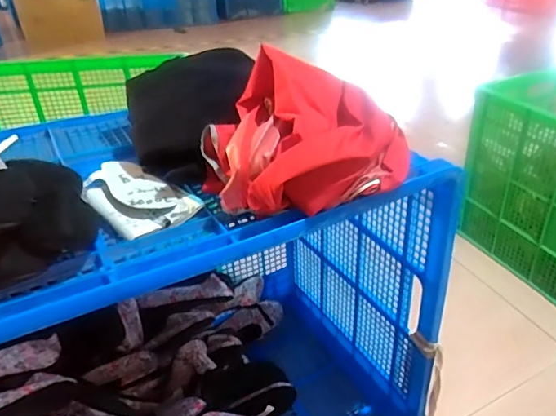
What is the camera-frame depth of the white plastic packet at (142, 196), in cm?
66.3
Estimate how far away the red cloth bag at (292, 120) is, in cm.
65.1
